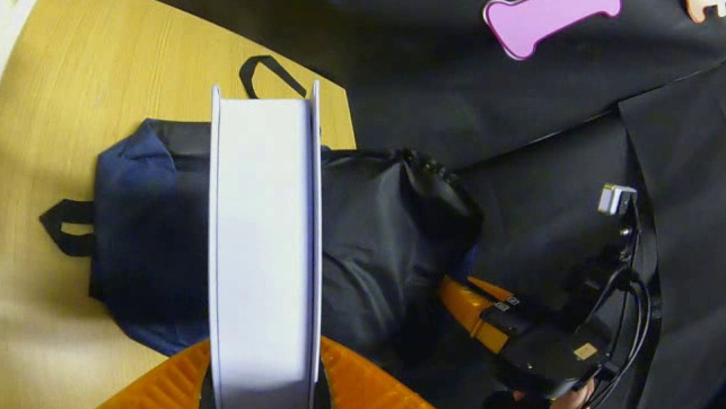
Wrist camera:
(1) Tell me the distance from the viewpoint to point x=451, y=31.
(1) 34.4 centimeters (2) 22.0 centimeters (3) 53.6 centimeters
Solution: 3
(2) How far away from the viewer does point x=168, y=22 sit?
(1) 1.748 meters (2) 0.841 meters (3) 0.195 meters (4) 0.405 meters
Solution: 4
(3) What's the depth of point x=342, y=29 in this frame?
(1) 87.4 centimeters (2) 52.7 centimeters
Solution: 2
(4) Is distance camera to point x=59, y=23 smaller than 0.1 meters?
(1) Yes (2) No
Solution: 2
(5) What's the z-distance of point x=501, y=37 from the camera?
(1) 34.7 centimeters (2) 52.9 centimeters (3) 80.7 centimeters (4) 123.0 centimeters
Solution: 2
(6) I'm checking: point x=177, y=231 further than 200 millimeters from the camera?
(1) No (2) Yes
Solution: 2
